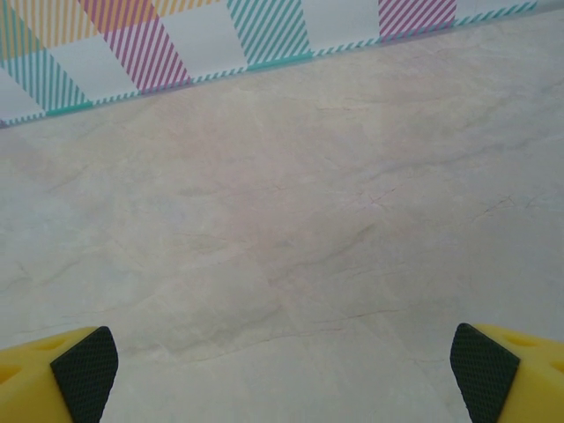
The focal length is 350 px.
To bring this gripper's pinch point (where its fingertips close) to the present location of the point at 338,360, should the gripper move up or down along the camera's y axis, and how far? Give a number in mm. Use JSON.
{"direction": "down", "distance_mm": 61}

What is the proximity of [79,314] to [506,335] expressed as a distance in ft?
1.052

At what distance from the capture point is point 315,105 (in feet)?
1.229

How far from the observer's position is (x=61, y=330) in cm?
29.5

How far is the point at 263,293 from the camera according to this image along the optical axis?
265mm

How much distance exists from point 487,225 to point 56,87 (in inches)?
22.96

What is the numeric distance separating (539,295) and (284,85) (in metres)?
0.321

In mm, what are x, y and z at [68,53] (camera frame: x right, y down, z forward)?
(-285, -217, 466)

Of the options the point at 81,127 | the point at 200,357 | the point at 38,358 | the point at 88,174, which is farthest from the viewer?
the point at 81,127

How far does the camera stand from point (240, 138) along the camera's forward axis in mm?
375

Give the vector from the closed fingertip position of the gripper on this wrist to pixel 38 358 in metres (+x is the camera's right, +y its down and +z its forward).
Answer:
(-0.052, -0.004, -0.021)

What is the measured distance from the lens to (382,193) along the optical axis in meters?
0.289

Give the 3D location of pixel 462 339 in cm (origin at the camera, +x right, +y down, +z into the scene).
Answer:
(4.7, 3.3, 8.8)

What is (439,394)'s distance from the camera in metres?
0.200

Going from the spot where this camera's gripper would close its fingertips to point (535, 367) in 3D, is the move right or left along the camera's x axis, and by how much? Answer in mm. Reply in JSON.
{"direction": "right", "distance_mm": 48}

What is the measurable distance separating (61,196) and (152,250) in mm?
170

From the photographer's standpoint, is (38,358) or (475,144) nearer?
(38,358)

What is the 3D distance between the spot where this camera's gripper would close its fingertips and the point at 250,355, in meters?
0.163

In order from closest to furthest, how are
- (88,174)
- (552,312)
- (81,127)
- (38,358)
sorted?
(38,358) → (552,312) → (88,174) → (81,127)

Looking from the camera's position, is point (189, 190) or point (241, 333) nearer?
point (241, 333)

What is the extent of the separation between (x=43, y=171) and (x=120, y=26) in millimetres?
208

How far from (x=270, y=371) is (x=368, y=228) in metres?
0.128

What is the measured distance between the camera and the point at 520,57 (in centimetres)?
33.5

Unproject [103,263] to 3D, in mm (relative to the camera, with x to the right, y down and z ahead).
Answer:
(-165, 48, 326)

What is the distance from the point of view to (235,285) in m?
0.275

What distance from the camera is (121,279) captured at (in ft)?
1.014

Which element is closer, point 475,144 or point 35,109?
point 475,144
